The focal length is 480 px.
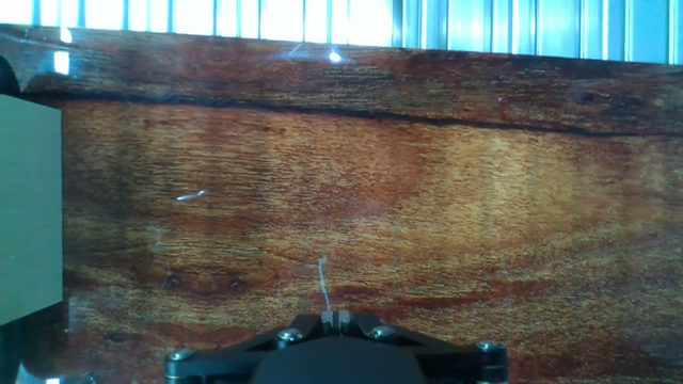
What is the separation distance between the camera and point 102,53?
1.368ft

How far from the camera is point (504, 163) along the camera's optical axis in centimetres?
41.8

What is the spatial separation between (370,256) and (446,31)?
206 millimetres

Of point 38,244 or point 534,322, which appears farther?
point 534,322

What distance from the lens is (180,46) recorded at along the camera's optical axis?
1.369 ft

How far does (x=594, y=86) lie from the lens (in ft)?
1.38

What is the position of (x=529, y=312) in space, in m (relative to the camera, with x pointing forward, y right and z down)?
(0.418, 0.160, 0.107)

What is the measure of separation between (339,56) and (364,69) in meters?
0.02

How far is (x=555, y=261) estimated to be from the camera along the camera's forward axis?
418 millimetres

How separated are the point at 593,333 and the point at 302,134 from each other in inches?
11.98

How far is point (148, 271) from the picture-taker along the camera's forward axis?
0.42 metres

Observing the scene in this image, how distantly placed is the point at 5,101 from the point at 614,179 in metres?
0.48

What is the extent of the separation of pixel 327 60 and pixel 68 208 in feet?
0.84

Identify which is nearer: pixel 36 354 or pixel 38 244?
pixel 38 244

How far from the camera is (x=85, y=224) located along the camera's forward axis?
416 mm

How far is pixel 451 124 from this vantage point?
1.371ft

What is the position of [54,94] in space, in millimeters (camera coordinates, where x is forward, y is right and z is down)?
(416, -249, -80)

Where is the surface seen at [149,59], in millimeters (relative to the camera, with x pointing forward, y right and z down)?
(417, -168, -111)

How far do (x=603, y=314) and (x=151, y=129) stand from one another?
421mm

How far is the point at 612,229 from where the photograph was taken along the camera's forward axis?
0.42 m
